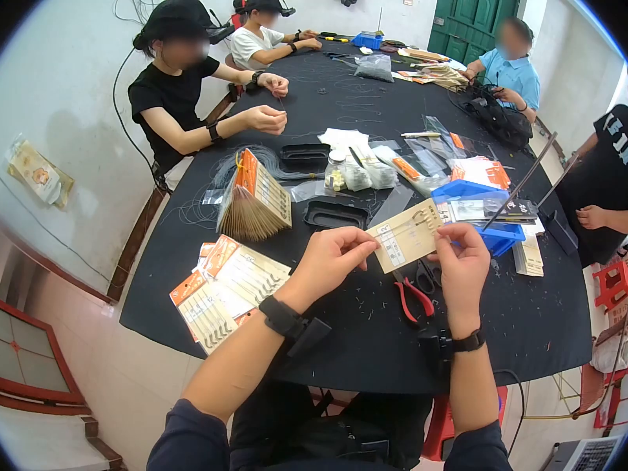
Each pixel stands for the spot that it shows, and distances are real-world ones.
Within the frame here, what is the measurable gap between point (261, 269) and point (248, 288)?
38 millimetres

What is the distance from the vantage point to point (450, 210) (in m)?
0.401

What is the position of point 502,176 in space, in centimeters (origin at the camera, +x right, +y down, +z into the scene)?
(52.3, -17.5, 50.5)

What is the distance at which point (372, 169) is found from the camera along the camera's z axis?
46.7cm

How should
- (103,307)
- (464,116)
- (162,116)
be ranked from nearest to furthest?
(162,116) → (464,116) → (103,307)

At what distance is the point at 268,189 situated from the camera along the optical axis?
1.222 feet

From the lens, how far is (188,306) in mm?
340

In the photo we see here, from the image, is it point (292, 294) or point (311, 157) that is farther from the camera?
point (311, 157)

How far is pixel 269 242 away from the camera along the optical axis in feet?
1.373

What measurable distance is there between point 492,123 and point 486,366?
30.98 inches

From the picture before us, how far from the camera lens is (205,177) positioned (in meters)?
0.495

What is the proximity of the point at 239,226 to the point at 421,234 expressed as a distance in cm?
28.1

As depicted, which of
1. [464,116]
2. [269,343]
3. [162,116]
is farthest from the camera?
[464,116]

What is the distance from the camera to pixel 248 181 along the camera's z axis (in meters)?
0.321

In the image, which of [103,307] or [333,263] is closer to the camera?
[333,263]

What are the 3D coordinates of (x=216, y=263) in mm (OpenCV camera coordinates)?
(-162, 44, 377)

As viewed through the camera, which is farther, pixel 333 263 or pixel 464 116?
pixel 464 116

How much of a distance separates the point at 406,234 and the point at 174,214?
0.443m

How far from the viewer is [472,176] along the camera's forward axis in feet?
1.636

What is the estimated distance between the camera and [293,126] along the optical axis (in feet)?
1.945

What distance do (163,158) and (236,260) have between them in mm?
621

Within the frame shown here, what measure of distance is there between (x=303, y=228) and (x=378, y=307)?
186 mm

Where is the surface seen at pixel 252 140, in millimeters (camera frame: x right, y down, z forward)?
(-151, -237, 555)
